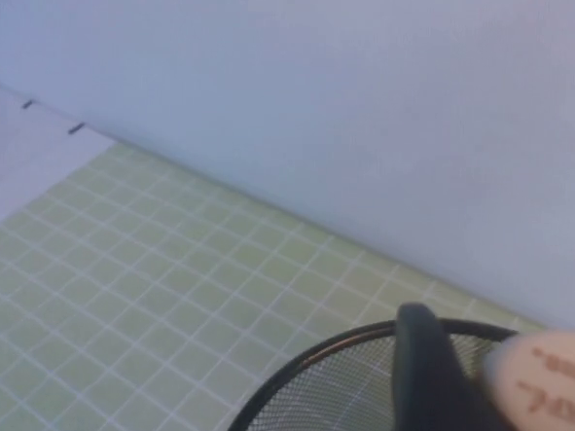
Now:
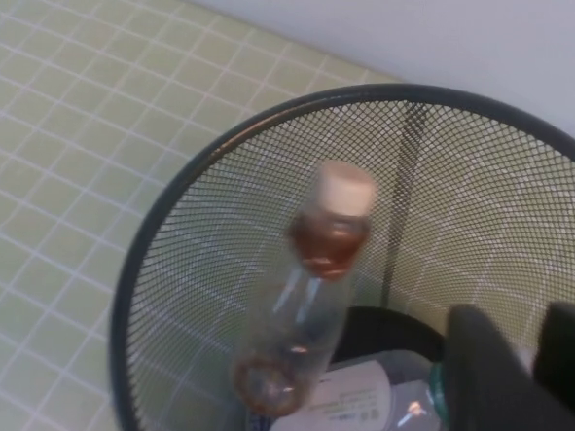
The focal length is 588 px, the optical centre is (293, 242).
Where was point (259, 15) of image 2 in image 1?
[336, 225]
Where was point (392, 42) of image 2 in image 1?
[454, 260]
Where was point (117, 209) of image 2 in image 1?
[190, 388]
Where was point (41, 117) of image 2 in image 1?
[138, 297]
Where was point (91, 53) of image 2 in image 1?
[189, 245]
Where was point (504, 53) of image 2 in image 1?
[558, 281]
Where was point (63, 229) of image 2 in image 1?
[140, 401]
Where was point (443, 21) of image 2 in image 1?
[500, 249]
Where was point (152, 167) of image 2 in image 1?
[227, 351]
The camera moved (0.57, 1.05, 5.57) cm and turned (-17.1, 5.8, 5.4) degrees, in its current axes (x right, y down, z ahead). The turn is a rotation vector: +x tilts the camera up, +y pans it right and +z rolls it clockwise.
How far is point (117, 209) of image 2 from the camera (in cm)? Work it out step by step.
Same point in image 1: (190, 388)
Lens distortion: small
With the camera's turn undone = (190, 388) rotated by (17.1, -5.8, -5.4) degrees = (137, 223)
Parallax in x = 137 - 117 = 20 px
Pixels from centre = 137 - 293 = -156 px
Depth = (focal length · move right - pixels from centre · move ahead) / parallax = (588 · 0.57 - (-156) · 5.57) / 20 = (335.16 - (-868.92)) / 20 = 1204.08 / 20 = 60.2 cm
